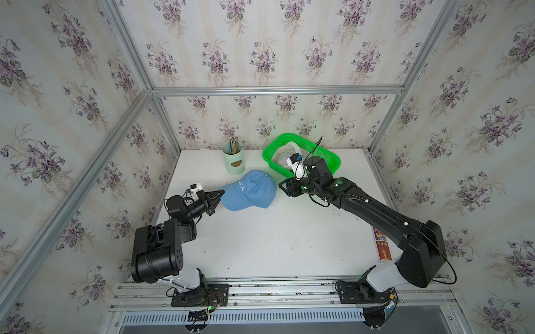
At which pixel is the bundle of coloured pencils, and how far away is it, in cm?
(233, 142), 102.5 cm
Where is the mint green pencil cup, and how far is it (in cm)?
(235, 163), 103.4 cm
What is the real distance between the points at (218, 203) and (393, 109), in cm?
97.4
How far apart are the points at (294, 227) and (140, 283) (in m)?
0.64
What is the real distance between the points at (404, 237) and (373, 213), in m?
0.08
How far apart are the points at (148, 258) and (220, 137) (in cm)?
83.7
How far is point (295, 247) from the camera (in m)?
0.87
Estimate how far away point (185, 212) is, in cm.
72.3
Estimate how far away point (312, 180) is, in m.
0.64
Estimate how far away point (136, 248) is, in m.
0.46
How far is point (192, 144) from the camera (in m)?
1.24
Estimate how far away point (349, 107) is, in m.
1.08
